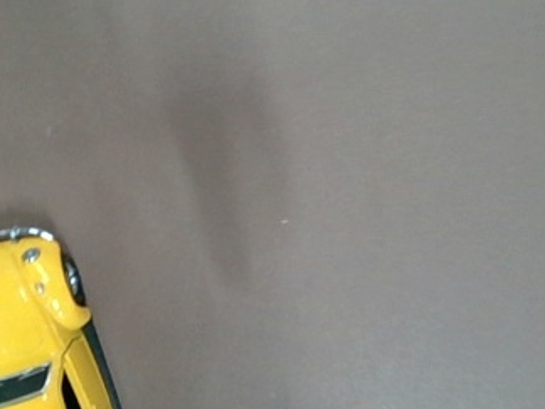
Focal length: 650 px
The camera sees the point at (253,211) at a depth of eight inches.
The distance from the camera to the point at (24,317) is seven inches.
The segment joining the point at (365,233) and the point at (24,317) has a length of four inches.
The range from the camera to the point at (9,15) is seven inches.
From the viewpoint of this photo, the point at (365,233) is eight inches away.
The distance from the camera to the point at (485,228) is eight inches.
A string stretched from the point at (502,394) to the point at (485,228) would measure two inches.
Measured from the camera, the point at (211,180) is eight inches away.
